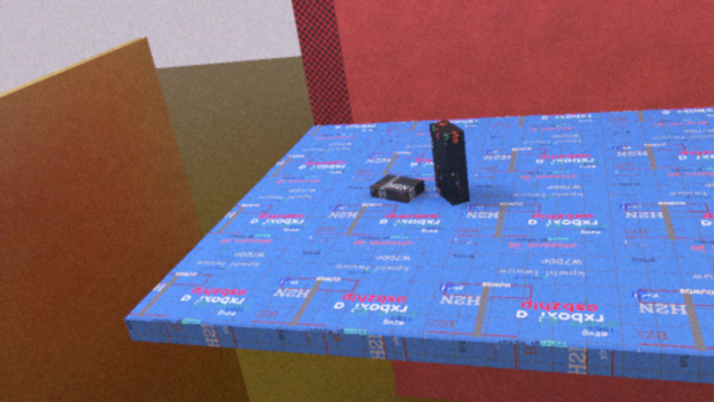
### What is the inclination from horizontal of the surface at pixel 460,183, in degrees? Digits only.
90

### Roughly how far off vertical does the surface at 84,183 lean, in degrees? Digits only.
0

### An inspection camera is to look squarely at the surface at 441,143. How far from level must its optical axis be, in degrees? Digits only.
0

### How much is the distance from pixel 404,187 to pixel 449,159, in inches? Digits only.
3

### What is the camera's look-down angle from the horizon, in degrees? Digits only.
25

